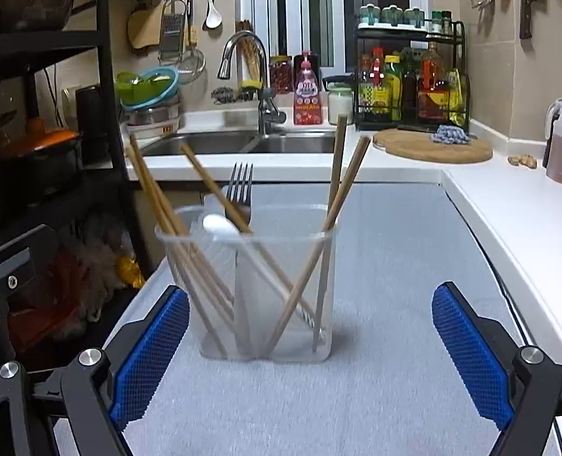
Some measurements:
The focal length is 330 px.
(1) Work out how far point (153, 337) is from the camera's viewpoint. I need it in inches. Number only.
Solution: 3.6
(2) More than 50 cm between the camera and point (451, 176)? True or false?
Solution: True.
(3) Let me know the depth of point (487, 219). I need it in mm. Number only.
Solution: 441
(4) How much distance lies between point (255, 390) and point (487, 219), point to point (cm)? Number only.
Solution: 41.4
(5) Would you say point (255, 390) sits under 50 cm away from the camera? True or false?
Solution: True.
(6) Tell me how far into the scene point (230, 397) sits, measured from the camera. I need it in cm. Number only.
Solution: 28.4
